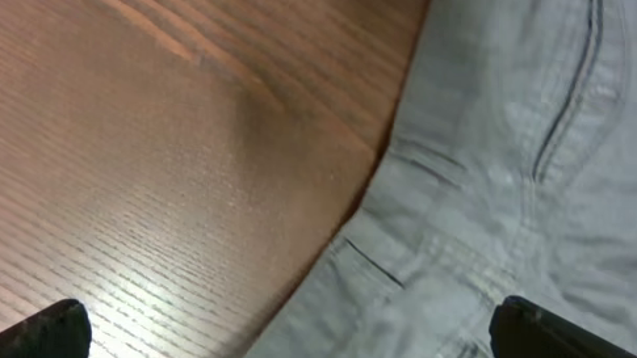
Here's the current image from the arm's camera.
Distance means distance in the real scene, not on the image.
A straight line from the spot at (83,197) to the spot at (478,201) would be 9.7 inches long.
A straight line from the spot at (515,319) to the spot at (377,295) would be 7.4 inches long.
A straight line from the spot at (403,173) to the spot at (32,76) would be 9.0 inches long.
